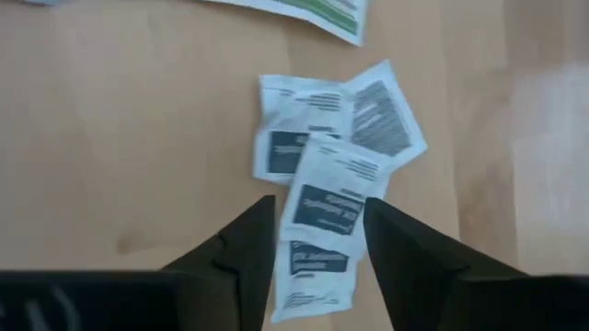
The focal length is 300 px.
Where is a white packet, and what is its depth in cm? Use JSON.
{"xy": [342, 176], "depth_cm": 15.6}
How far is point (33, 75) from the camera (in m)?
0.12
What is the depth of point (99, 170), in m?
0.13
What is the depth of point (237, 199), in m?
0.14
